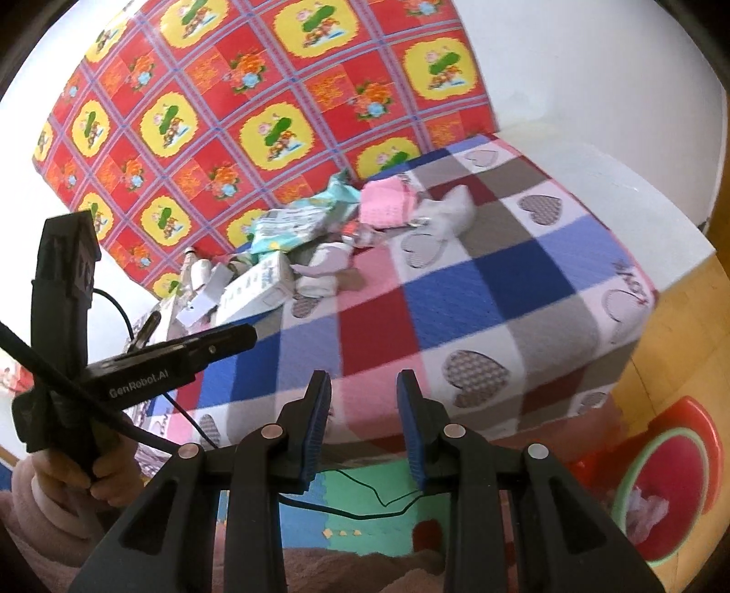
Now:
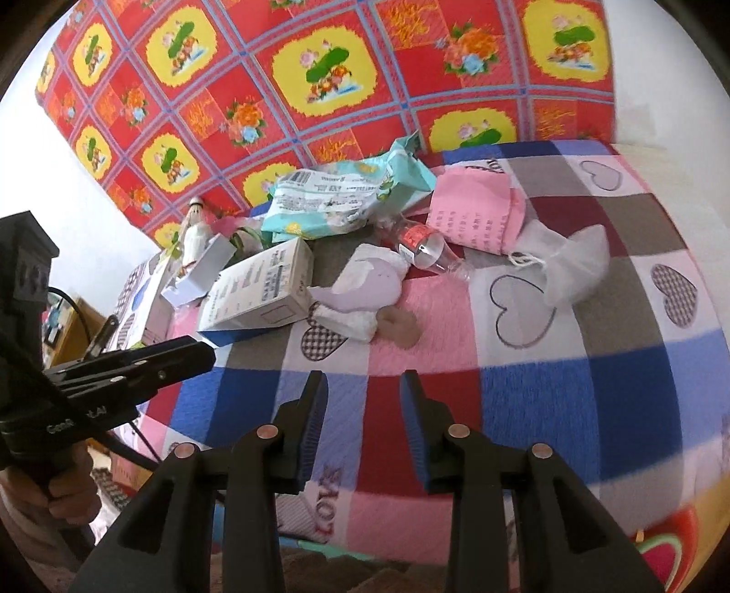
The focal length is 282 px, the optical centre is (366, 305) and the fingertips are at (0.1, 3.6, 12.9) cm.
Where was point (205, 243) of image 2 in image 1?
[209, 271]
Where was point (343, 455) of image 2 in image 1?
[329, 363]
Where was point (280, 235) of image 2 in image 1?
[264, 254]
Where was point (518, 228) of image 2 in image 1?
[412, 206]
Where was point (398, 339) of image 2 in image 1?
[352, 286]
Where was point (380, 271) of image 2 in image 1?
[334, 252]
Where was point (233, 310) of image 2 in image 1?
[242, 303]
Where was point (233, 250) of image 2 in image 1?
[231, 273]
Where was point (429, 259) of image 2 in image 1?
[364, 241]
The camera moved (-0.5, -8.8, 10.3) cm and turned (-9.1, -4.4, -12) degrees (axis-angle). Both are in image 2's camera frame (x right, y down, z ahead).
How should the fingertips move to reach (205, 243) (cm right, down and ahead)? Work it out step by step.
Match in image 1: (209, 271)
Lens distortion: too large to triangulate
Estimated depth: about 28.4 cm
Right of the camera: about -18.8 cm
Down from the camera: about -7.2 cm
Offset = (right, down, depth) - fingertips = (-18.8, -7.2, 28.4) - (0.1, 3.6, 12.9) = (-18.9, -10.8, 15.5) cm
Between the fingers? no
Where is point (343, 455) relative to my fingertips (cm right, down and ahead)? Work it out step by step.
Match in image 1: (329, 363)
Lens distortion: too large to triangulate
Estimated depth: about 15.3 cm
Right of the camera: about -1.4 cm
Down from the camera: about 9.1 cm
Offset = (right, down, depth) - fingertips = (-1.4, 9.1, 15.3) - (0.1, 3.6, 12.9) = (-1.5, 5.5, 2.4) cm
Between the fingers? no
